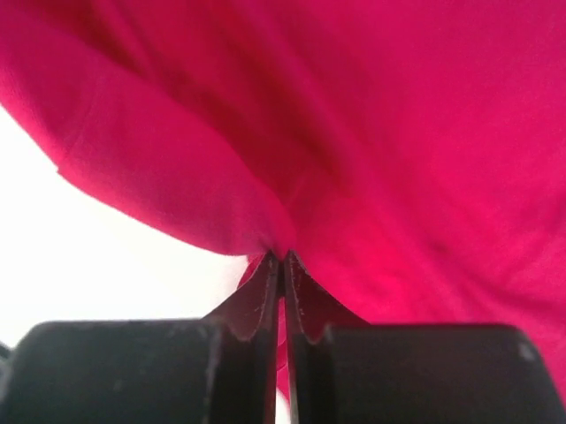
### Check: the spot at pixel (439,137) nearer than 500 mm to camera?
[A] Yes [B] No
A

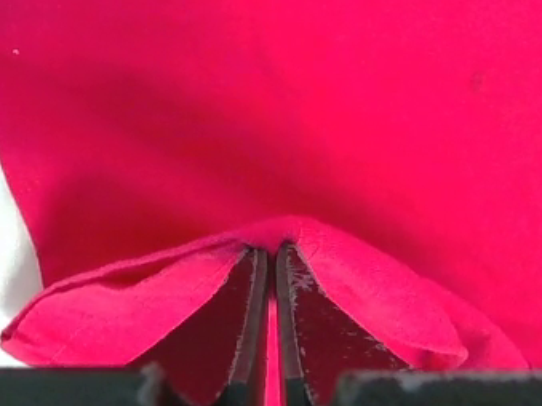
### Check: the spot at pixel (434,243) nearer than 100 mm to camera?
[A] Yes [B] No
B

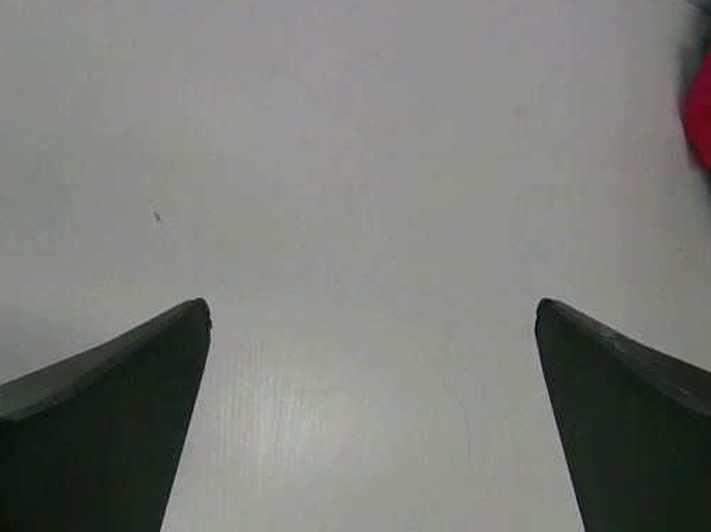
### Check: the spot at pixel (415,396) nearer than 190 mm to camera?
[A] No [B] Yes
A

